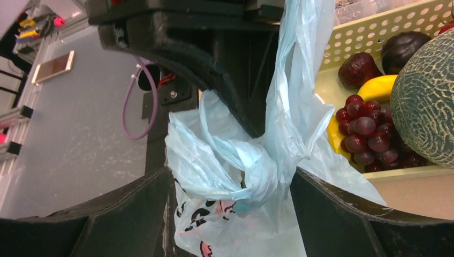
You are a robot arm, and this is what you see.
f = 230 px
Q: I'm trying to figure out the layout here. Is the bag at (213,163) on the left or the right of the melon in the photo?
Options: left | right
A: left
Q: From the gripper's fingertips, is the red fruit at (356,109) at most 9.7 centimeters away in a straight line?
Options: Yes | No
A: No
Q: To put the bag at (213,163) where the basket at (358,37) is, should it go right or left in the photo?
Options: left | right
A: right
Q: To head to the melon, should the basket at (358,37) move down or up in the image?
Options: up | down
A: down
